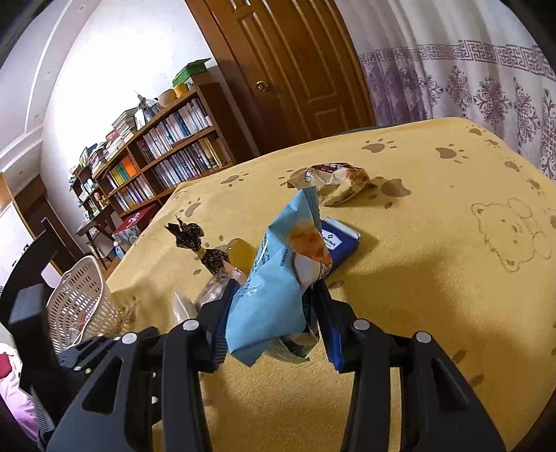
Prompt: From where this photo was taken, how far away is the blue bag at pixel (278, 278) in meters?
Response: 0.091

Prompt: Along the viewing direction, how far away is the spot at (456, 272) in meters?
Response: 0.133

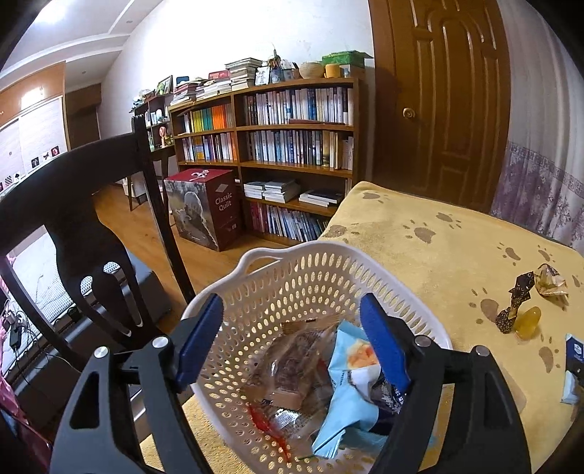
Prompt: From where this photo was taken, how far away is the basket at pixel (317, 276) in meters?
Response: 0.207

Prompt: Along the viewing direction, how far away is the spot at (340, 252) in meters?
Response: 0.197

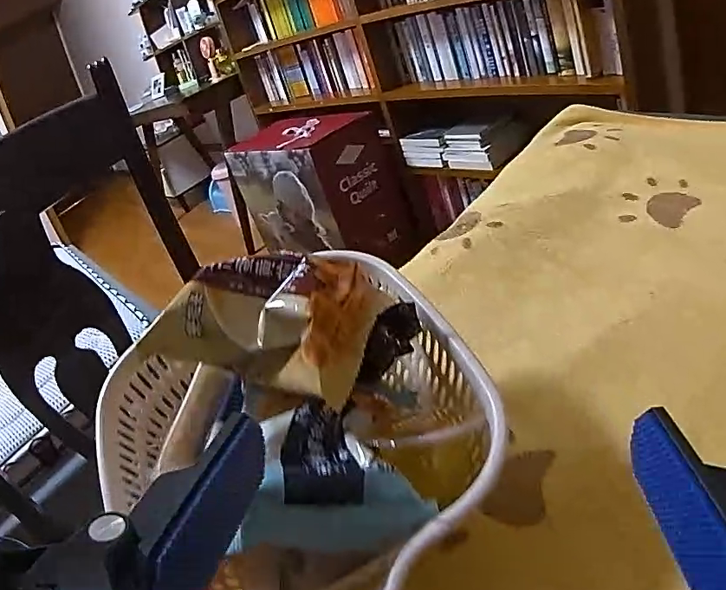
Prompt: From where this photo was taken, how far away is the small dark packet at pixel (320, 463) in meters?
Response: 0.172

Prompt: Along the viewing direction, how far away is the white basket at pixel (476, 394) in meters?
Response: 0.205

